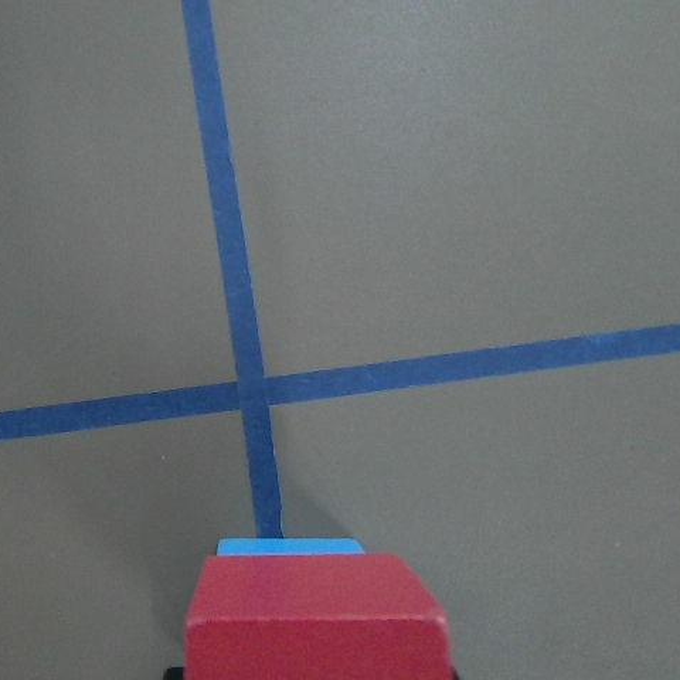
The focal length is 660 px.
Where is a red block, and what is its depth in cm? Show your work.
Pixel: (279, 616)
Endpoints: (187, 616), (445, 616)
Size in the image = 445 − 187 = 258 px
Physical size ≈ 5.3 cm
Distance from the camera = focal length × physical size ÷ size in the image = 660 × 5.3 ÷ 258 = 13.6 cm
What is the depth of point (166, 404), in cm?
23.2
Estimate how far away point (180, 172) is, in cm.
23.5
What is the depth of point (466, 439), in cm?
23.2
